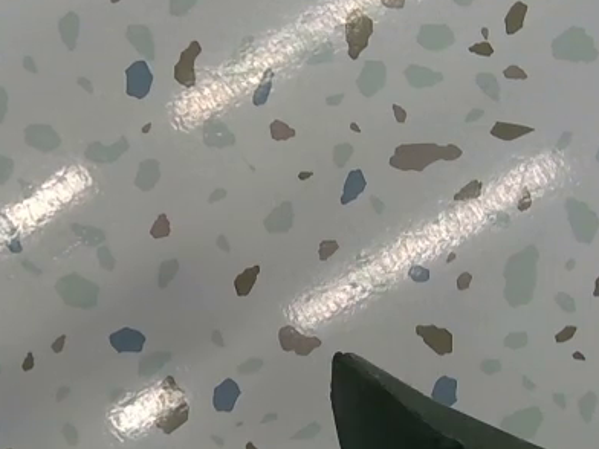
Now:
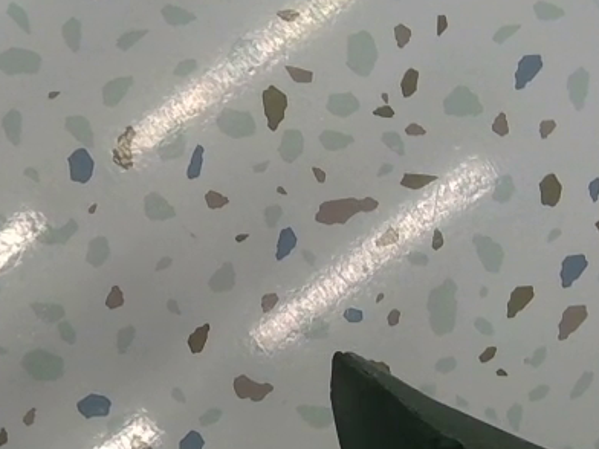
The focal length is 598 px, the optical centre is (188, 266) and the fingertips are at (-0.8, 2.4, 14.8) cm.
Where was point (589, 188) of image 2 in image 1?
out of view
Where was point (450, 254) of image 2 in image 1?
[536, 217]
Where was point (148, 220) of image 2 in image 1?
[205, 146]
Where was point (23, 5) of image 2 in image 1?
out of view
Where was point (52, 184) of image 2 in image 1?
[106, 96]
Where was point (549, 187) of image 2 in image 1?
out of view
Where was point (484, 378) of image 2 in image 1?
[558, 360]
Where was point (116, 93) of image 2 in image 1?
[185, 3]
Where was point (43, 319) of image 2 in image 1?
[82, 242]
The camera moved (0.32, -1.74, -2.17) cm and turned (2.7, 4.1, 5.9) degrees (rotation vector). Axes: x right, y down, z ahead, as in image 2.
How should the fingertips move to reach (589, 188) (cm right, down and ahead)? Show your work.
Same point in image 1: out of view, so can't triangulate
Depth by eye: about 29.8 cm
Right of the camera: about 20.2 cm
Down from the camera: about -3.9 cm
From the fingertips = (right, down, depth) - fingertips = (20.2, -3.9, 29.8) - (-0.8, 2.4, 14.8) = (21.0, -6.3, 15.0) cm
Would closing now pinch that exact spot? no
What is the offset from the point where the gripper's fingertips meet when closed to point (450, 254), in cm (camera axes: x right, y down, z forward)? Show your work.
Same point in image 1: (536, 217)
Lens distortion: small
Corrected for the turn = (536, 217) rotated by (-2.7, -4.1, -5.9) degrees = (475, 215)
Shift in y = 215 - 254 = -39 px
Pixels from centre = 215 - 266 = -51 px
Depth = (focal length * move down - pixels from centre * move ahead) / shift = (598 * (-1.74) - (-51) * (-2.17)) / (-39) = (-1040.52 - 110.67) / (-39) = -1151.19 / (-39) = 29.5 cm
Right of the camera = (x - centre x) * depth / focal length = (450 - 188) * 29.5 / 598 = 12.9 cm
Down from the camera = (y - centre y) * depth / focal length = (254 - 266) * 29.5 / 598 = -0.6 cm
From the fingertips = (right, down, depth) - fingertips = (12.9, -0.6, 29.5) - (-0.8, 2.4, 14.8) = (13.7, -3.0, 14.7) cm
Would closing now pinch that exact spot? no
